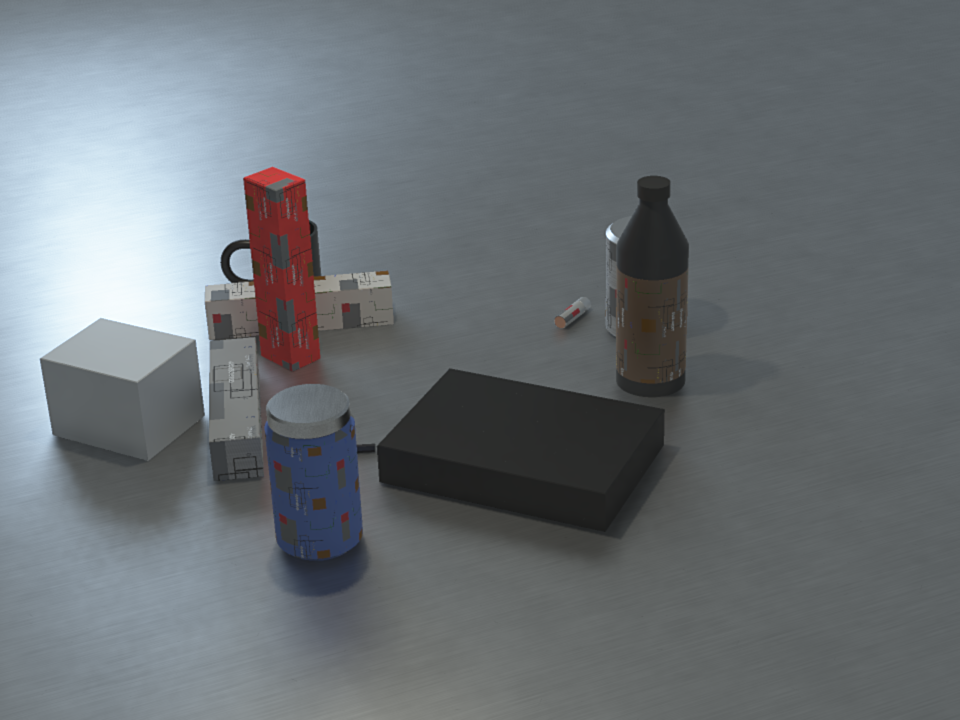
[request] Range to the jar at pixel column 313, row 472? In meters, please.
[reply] 1.40
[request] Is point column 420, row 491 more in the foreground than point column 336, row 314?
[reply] Yes.
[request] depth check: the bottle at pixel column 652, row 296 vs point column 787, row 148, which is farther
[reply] point column 787, row 148
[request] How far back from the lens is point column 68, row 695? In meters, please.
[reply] 1.30
